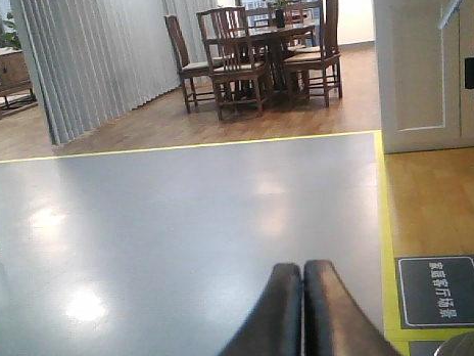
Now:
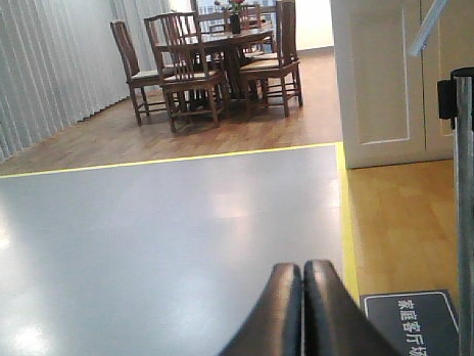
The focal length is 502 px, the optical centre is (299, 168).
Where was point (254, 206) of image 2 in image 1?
[298, 183]
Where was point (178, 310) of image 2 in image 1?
[234, 265]
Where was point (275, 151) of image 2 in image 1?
[316, 137]
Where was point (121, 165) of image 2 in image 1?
[174, 148]
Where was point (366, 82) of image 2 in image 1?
[404, 72]
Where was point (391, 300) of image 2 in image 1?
[423, 262]
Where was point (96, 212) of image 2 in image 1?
[156, 187]
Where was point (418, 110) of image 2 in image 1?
[453, 100]
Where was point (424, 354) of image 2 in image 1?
[451, 304]
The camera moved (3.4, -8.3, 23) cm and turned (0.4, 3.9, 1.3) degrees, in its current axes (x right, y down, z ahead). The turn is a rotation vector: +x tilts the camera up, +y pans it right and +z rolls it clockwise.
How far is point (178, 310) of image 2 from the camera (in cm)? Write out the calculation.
Same point in image 1: (234, 265)
Lens distortion: small
Without the rotation = (234, 265) rotated by (-0.4, -3.9, -1.3) degrees = (201, 272)
Shift in y = 272 − 310 = -38 px
Pixels from centre = 272 − 168 = 104 px
Depth = (focal length × move down − pixels from centre × move ahead) ÷ shift = (502 × (-8.3) − 104 × 23) ÷ (-38) = (-4166.6 − 2392) ÷ (-38) = -6558.6 ÷ (-38) = 172.6 cm
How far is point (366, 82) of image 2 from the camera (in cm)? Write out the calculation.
Same point in image 1: (404, 72)
Lens distortion: small
Without the rotation = (404, 72) rotated by (-0.4, -3.9, -1.3) degrees = (367, 75)
Shift in y = 75 − 82 = -7 px, too small to triangulate
Depth ≈ 284.4 cm
